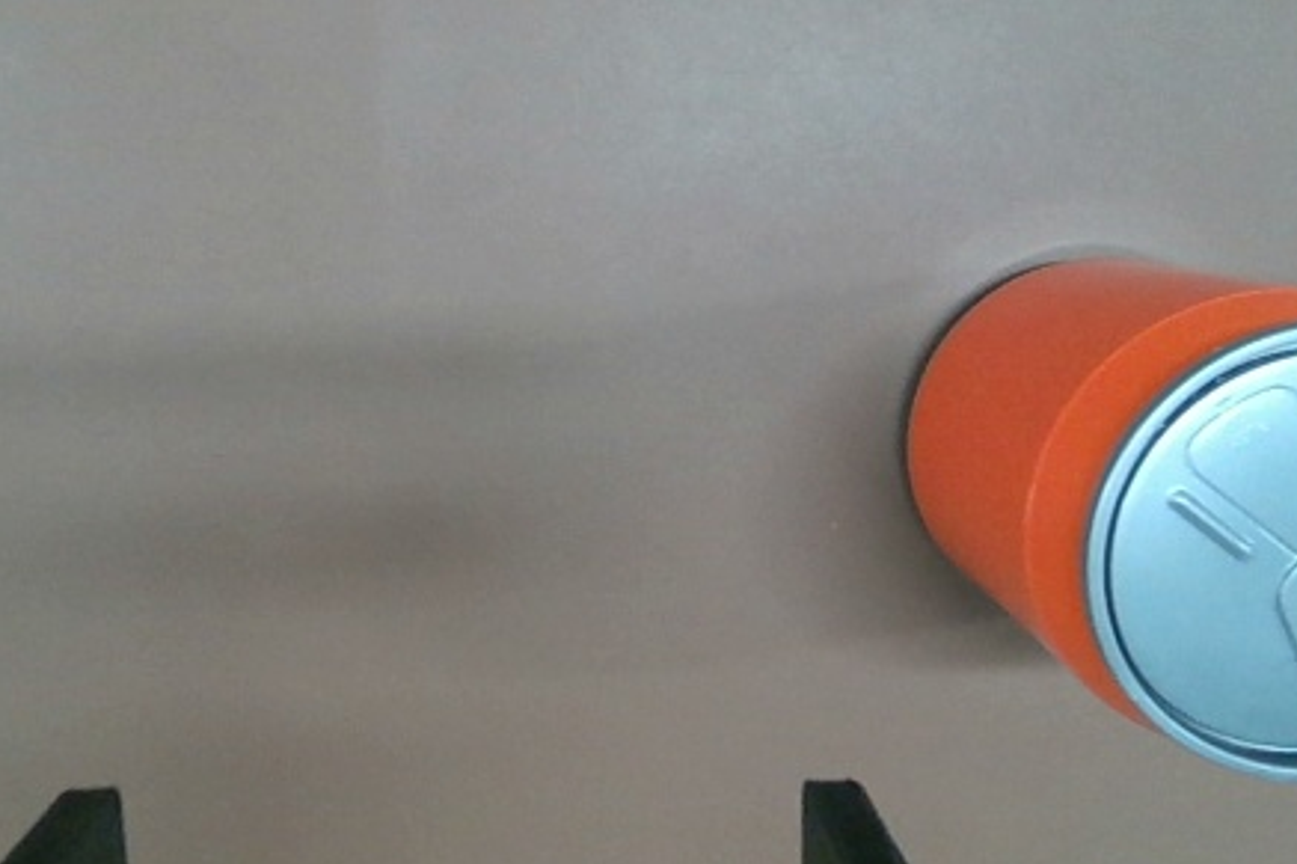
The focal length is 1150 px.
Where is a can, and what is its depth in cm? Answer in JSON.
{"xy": [1209, 479], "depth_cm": 39.1}
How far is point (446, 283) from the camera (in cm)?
59.8
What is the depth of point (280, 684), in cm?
63.9
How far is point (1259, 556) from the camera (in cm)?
39.4
